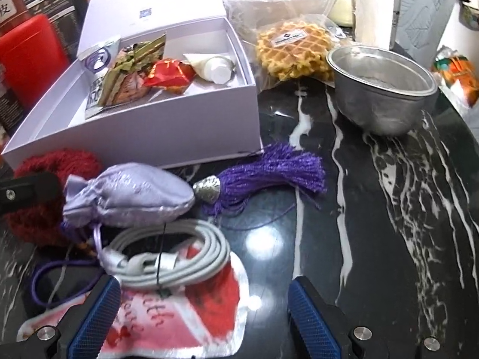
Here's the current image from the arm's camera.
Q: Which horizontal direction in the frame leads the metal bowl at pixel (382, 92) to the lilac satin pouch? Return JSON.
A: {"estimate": "left"}
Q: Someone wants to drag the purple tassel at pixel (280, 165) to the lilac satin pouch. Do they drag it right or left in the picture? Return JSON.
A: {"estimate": "left"}
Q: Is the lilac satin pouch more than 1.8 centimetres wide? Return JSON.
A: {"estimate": true}
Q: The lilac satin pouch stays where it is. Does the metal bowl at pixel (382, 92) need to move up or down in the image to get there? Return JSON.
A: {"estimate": "down"}
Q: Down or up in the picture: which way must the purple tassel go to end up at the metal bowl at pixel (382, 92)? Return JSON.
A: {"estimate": "up"}
